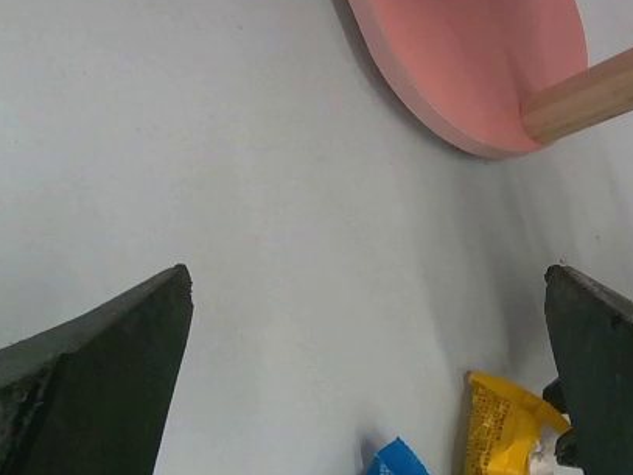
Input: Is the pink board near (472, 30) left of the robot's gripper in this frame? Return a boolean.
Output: False
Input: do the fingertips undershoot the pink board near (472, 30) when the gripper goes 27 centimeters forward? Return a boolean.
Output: False
